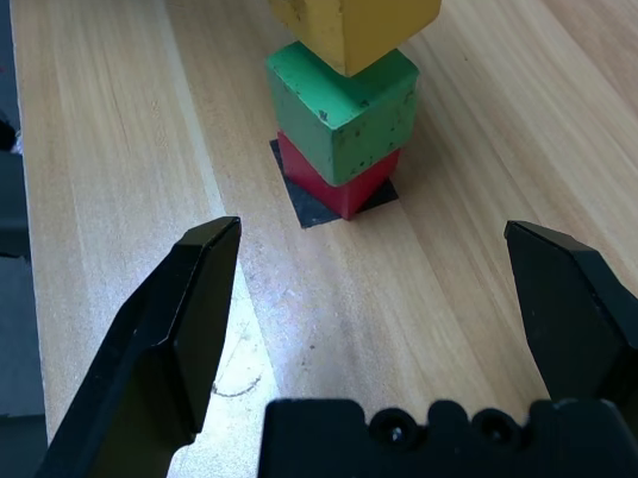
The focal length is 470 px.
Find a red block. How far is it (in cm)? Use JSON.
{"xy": [344, 197], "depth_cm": 20.5}
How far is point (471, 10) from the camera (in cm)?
28.2
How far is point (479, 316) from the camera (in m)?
0.195
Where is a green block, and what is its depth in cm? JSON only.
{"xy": [344, 123], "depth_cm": 15.6}
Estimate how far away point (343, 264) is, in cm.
21.1
